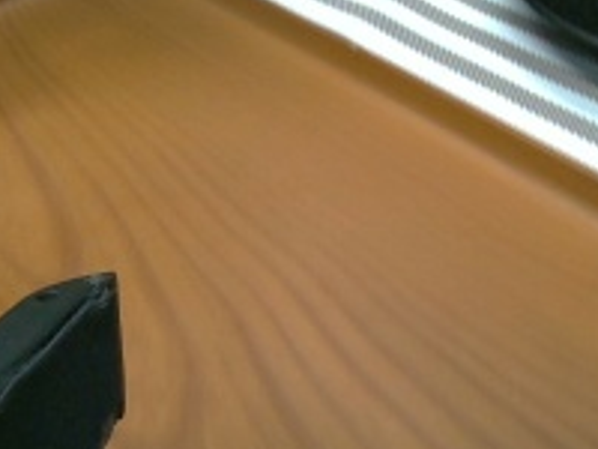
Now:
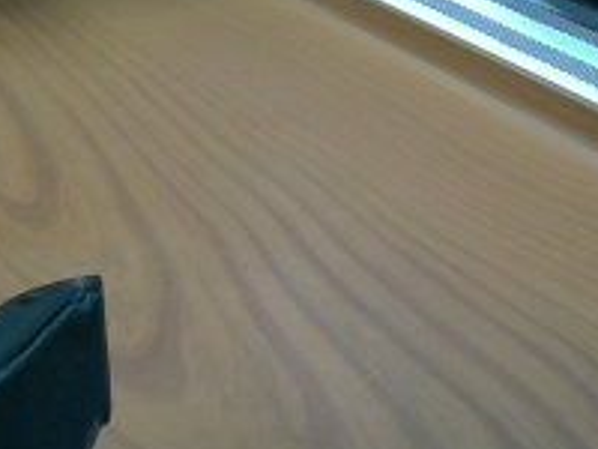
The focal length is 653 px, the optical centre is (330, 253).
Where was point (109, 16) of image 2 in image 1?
[131, 78]
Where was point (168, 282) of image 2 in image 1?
[190, 367]
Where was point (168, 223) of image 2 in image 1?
[190, 302]
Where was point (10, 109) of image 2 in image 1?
[35, 177]
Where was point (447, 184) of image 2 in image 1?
[467, 263]
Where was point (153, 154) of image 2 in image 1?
[175, 227]
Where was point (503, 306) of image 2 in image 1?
[524, 399]
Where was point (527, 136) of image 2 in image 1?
[547, 211]
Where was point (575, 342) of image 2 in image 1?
[597, 439]
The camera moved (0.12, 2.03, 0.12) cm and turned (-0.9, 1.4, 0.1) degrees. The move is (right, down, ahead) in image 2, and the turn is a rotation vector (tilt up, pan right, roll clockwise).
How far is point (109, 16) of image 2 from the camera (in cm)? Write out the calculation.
Same point in image 1: (131, 78)
Lens distortion: small
With the camera's turn undone = (131, 78) rotated by (0.9, -1.4, -0.1) degrees = (112, 66)
Disparity in y = 66 − 16 = 50 px
Pixels from centre = 66 − 253 = -187 px
Depth = (focal length × move down − pixels from centre × move ahead) ÷ disparity = (653 × 2.03 − (-187) × 0.12) ÷ 50 = (1325.59 − (-22.44)) ÷ 50 = 1348.03 ÷ 50 = 27.0 cm
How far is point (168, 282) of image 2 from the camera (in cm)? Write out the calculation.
Same point in image 1: (190, 367)
Lens distortion: small
With the camera's turn undone = (190, 367) rotated by (0.9, -1.4, -0.1) degrees = (174, 357)
Disparity in y = 357 − 282 = 75 px
Pixels from centre = 357 − 253 = 104 px
Depth = (focal length × move down − pixels from centre × move ahead) ÷ disparity = (653 × 2.03 − 104 × 0.12) ÷ 75 = (1325.59 − 12.48) ÷ 75 = 1313.11 ÷ 75 = 17.5 cm
